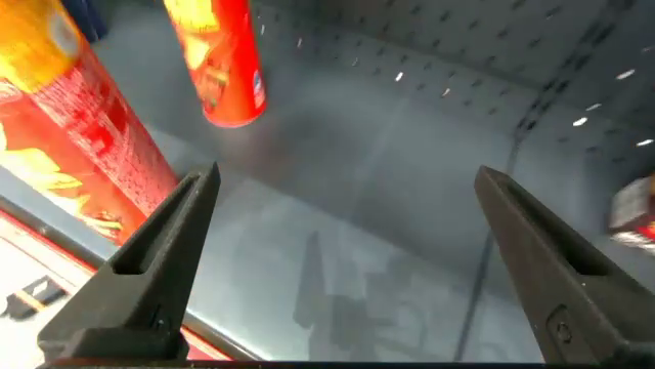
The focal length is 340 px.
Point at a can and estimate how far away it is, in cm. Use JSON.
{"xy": [212, 22], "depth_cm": 26.4}
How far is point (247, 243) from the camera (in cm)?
28.3
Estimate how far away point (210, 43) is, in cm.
27.8
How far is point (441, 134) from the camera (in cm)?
35.3
